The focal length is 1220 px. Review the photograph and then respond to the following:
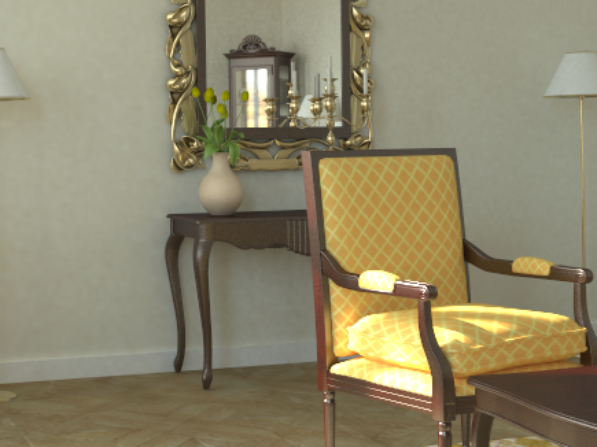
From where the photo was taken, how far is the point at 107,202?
582cm

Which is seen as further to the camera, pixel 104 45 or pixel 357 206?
pixel 104 45

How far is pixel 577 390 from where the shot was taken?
3151 mm

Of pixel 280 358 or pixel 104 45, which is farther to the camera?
pixel 280 358

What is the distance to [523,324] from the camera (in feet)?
12.5

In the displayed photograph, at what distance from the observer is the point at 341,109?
621 centimetres

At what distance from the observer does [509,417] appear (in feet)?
10.3

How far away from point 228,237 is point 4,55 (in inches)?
50.8

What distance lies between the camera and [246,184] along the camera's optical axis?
6089mm

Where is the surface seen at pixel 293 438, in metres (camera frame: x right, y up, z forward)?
(-0.03, -0.81, 4.68)

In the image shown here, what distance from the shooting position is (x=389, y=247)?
4.12m

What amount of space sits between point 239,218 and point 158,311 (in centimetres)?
75

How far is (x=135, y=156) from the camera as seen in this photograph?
586 cm

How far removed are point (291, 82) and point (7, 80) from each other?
61.0 inches

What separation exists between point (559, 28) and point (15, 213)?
3114 mm

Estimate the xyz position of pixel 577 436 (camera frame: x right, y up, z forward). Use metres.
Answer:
(0.62, -0.47, 2.86)

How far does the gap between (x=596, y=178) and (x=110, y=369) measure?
113 inches

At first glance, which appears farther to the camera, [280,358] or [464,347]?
[280,358]

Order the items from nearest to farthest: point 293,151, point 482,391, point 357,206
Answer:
point 482,391 < point 357,206 < point 293,151

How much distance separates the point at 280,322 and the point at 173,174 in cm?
94

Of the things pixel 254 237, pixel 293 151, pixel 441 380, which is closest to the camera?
pixel 441 380

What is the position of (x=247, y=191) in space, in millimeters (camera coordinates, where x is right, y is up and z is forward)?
(-254, 161, 6095)

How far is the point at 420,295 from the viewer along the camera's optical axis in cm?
360
